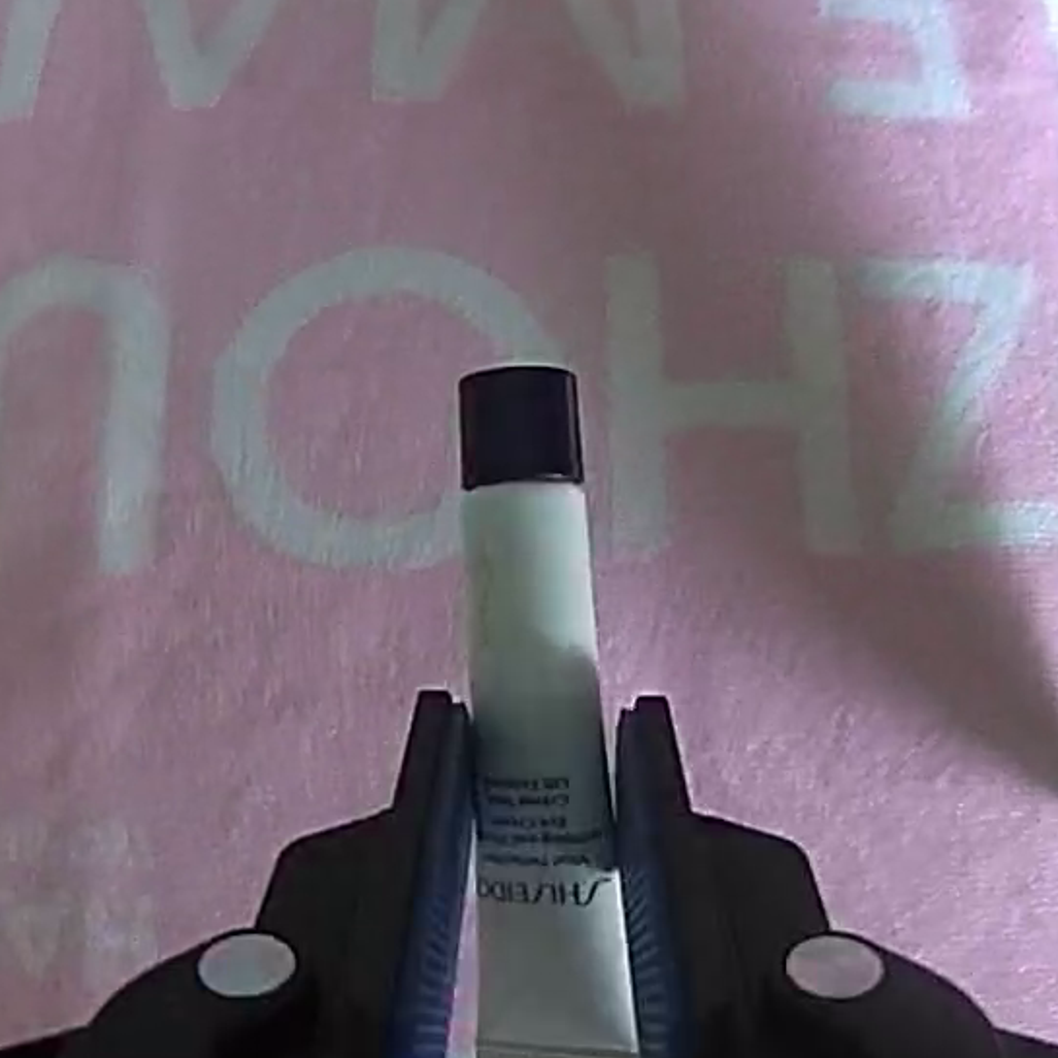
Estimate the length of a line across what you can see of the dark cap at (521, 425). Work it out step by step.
Physical size ≈ 1.2 cm
Edges: (459, 428), (579, 423)
Size in the image = √((579 - 459)² + (428 - 423)²) = 120 px
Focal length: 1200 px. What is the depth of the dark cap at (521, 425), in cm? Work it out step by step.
Distance = focal length × physical size / size in the image = 1200 × 1.2 / 120 = 12.0 cm
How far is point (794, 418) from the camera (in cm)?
17.5
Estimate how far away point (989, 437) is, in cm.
17.7
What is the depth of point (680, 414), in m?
0.174
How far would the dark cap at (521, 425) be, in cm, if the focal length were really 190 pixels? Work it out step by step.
Distance = focal length × physical size / size in the image = 190 × 1.2 / 120 = 1.9 cm
